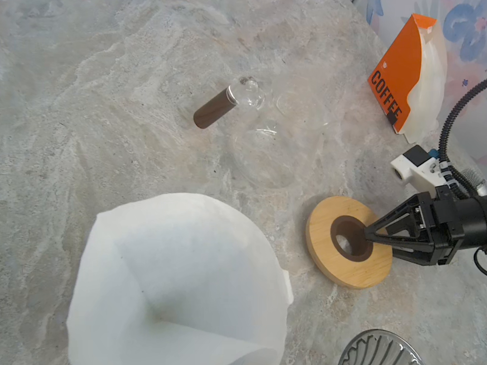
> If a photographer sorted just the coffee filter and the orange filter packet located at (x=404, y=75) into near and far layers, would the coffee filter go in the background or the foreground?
the foreground
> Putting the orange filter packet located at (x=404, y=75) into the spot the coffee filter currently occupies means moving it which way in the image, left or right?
left
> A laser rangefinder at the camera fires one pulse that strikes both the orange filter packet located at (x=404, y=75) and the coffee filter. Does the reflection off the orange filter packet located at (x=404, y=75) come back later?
yes
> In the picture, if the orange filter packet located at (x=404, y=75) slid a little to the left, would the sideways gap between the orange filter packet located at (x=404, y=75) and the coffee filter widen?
no
